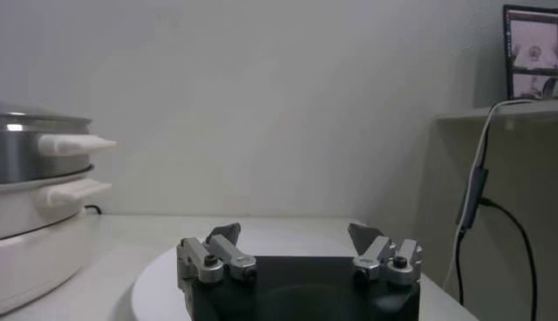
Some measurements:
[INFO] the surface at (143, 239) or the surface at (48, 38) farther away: the surface at (48, 38)
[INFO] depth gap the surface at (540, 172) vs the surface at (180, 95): 13.0 centimeters
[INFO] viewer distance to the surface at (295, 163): 72.6 centimeters
